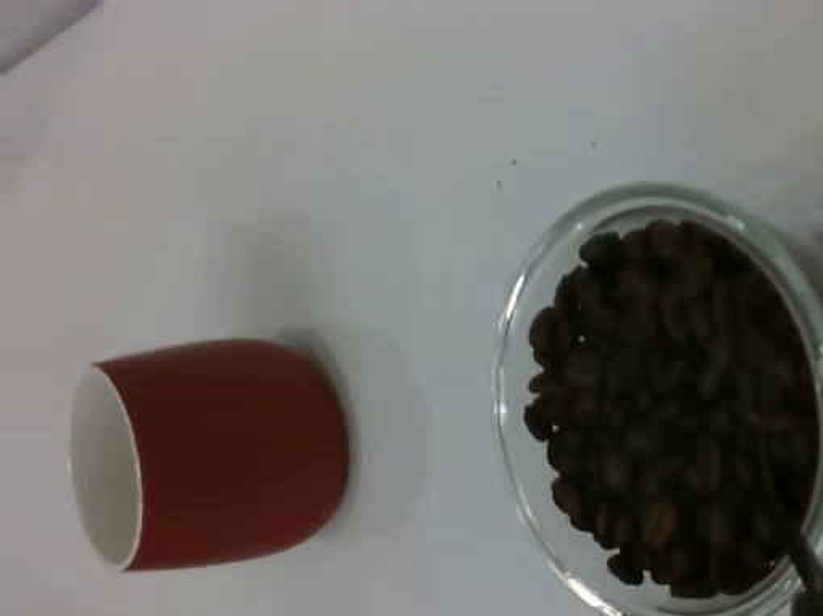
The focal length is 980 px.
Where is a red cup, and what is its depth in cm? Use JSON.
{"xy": [210, 447], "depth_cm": 36.5}
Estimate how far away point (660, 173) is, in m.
0.275
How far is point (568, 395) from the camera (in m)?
0.213
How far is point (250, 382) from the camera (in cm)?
38.7
